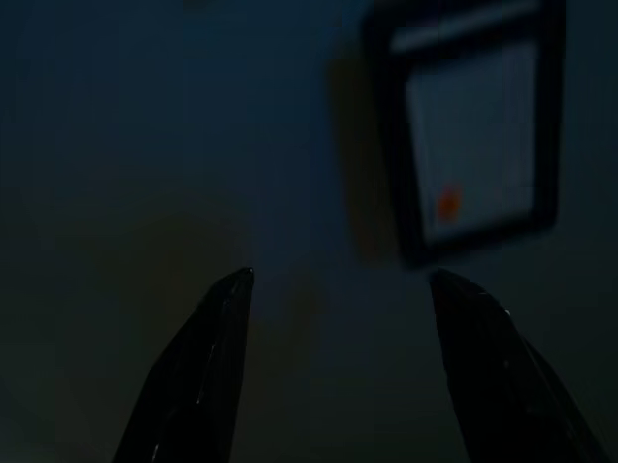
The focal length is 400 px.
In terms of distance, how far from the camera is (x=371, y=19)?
120mm

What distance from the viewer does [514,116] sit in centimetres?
13.6

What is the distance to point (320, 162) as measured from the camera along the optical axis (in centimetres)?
15.5

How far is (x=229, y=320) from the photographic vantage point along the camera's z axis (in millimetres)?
86

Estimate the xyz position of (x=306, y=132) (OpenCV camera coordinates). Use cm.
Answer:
(-0.1, -3.7, 15.0)

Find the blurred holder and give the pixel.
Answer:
(471, 124)

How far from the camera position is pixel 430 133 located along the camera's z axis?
0.445 ft

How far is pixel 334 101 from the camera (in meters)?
0.145

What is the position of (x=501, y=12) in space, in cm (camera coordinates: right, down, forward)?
(5.8, -6.6, 12.0)

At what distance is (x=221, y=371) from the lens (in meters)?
0.078

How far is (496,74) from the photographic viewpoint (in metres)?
0.129

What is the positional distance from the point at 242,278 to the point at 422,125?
3.14 inches
